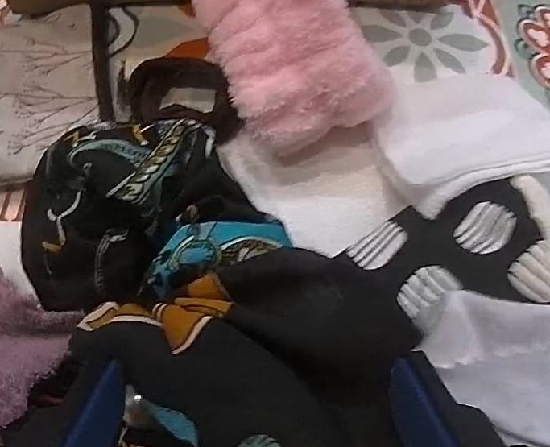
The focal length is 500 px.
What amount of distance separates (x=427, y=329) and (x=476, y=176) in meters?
0.05

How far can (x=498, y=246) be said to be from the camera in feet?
0.42

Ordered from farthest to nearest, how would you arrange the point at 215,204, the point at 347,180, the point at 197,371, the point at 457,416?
the point at 347,180 > the point at 215,204 > the point at 197,371 > the point at 457,416

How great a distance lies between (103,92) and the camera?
8.09 inches

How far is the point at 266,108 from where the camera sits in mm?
166

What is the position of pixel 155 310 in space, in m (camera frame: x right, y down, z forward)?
(-0.032, 0.023, 0.130)

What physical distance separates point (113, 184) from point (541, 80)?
0.637 feet

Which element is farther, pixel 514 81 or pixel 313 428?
pixel 514 81

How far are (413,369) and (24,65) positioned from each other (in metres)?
0.21

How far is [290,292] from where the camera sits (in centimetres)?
12.2

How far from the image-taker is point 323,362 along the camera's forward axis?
0.12 m

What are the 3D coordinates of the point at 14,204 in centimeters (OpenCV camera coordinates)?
(-11.2, -0.9, 19.3)

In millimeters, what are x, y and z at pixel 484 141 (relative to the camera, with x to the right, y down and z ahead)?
(71, -28, 156)

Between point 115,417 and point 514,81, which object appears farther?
point 514,81

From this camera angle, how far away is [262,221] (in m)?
0.15

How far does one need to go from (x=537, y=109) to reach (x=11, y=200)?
8.93 inches

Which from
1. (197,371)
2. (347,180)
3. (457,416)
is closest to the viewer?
(457,416)

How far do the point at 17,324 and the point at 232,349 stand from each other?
0.09 metres

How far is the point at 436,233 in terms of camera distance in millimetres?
141

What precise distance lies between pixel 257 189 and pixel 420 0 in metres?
0.13

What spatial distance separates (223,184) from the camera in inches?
6.14

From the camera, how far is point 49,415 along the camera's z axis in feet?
0.27

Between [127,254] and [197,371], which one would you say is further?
[127,254]
